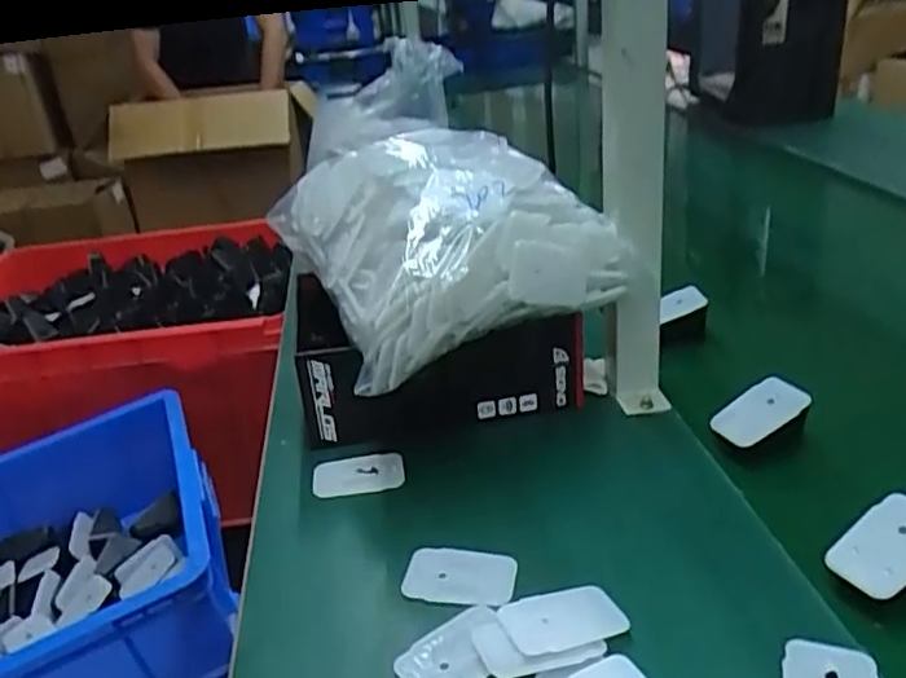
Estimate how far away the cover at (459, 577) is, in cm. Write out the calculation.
Edges: (404, 574), (515, 583)
Real size ≈ 7.1 cm
Size in pixels = sqrt((515 - 404)^2 + (583 - 574)^2) = 111 px
Focal length ≈ 770 px
Distance from the camera = focal length * real size / size in pixels = 770 * 7.1 / 111 = 49.3 cm
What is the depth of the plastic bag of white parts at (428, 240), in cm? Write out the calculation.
Edges: (396, 39), (537, 317)
Real size ≈ 27.1 cm
Size in pixels = sqrt((537 - 396)^2 + (317 - 39)^2) = 312 px
Distance from the camera = focal length * real size / size in pixels = 770 * 27.1 / 312 = 66.9 cm
